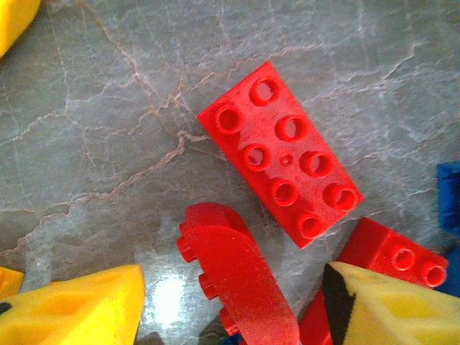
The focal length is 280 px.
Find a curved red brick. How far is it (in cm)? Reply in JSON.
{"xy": [241, 284], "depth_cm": 9.2}
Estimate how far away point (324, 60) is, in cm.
11.7
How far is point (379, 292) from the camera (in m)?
0.070
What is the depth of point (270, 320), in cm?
9.5
